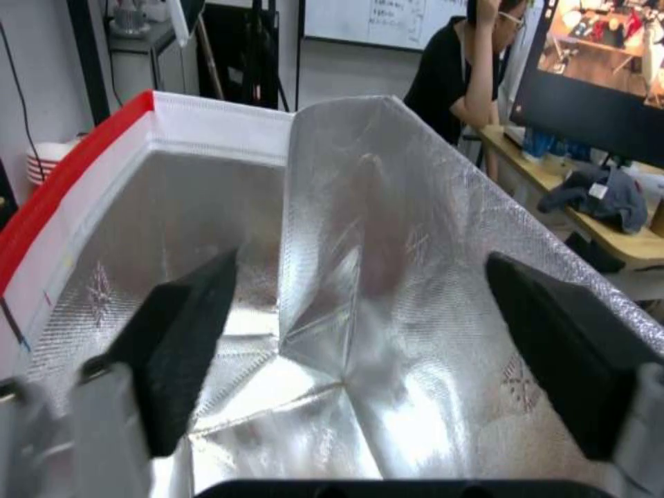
Input: What's the camera's distance to the surface at [114, 69], in metres? Round it. Format: JSON
Output: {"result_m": 1.4}
Input: What's the camera's distance to the surface at [362, 59], in metres? Round it. Format: JSON
Output: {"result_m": 2.4}
Input: What's the camera's distance to the surface at [631, 154], in metres? Round it. Format: JSON
Output: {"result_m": 0.9}
Input: What's the camera's distance to the surface at [333, 70], in metres? Round it. Format: JSON
Output: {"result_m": 2.4}
Input: What's the camera's distance to the surface at [555, 119], in metres? Round it. Format: JSON
Output: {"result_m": 1.0}
